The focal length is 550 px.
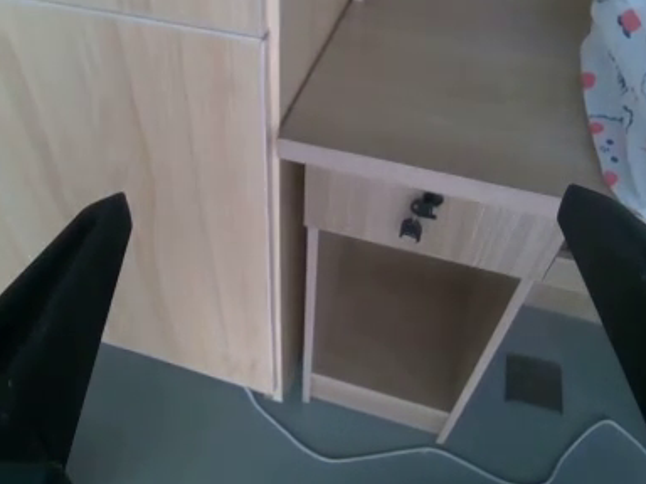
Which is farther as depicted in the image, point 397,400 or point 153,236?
point 397,400

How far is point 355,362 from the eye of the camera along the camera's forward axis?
1040 mm

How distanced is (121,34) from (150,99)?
2.95 inches

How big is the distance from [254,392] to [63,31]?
30.13 inches

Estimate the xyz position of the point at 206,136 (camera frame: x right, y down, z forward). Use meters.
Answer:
(-0.129, -0.115, 0.604)

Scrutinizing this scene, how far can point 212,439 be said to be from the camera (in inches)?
40.90

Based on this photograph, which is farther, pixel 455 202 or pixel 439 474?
pixel 439 474

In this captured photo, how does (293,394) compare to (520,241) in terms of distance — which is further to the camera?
(293,394)

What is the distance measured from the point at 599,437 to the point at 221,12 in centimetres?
102.4

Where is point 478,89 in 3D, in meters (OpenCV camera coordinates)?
(0.178, -0.175, 0.649)

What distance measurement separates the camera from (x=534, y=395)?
1.12m

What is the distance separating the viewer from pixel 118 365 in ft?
3.63

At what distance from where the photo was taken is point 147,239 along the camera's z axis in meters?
0.77

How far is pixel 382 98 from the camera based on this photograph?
0.63 meters

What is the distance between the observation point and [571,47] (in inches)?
28.04

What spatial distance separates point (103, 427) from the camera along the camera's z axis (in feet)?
3.39

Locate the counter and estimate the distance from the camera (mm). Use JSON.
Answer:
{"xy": [460, 88], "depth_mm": 650}

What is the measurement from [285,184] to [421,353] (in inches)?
21.22
